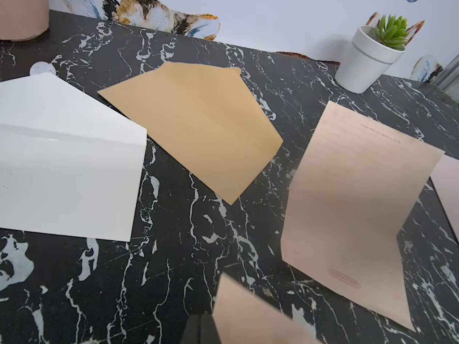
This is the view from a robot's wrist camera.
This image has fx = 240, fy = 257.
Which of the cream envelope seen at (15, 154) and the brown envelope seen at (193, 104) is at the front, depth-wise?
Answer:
cream envelope
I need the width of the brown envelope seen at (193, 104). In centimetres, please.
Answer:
21.2
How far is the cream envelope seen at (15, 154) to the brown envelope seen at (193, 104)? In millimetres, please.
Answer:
213
